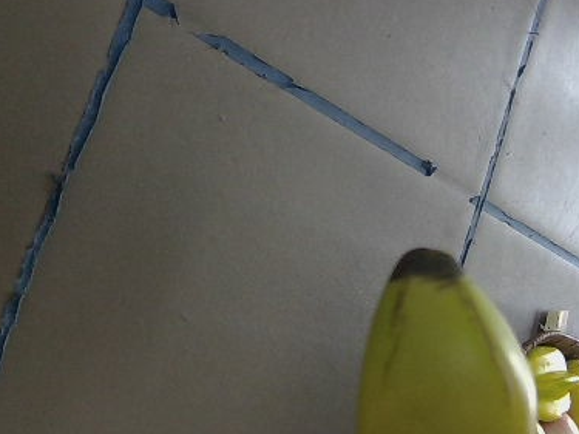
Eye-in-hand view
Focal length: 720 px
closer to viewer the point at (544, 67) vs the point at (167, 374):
The point at (167, 374)
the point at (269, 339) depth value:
509 mm
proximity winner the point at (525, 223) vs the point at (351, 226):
The point at (351, 226)
